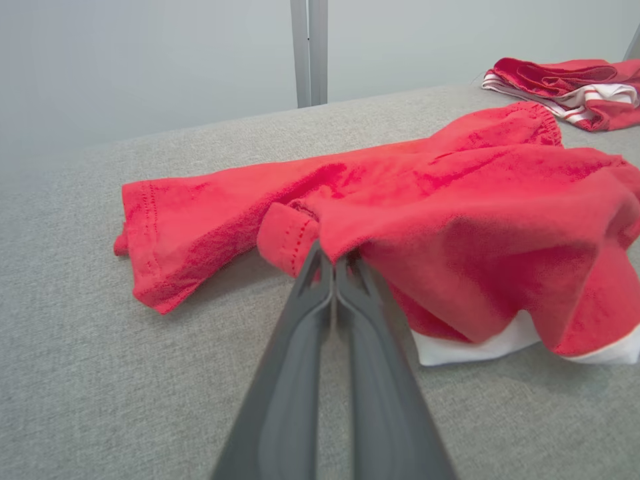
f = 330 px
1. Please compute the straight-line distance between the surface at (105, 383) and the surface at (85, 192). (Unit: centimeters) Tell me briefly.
The distance from the surface at (105, 383) to the surface at (85, 192) is 18.2 cm.
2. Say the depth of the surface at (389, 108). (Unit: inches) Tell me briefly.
Looking through the camera, the surface at (389, 108) is about 15.3 in away.
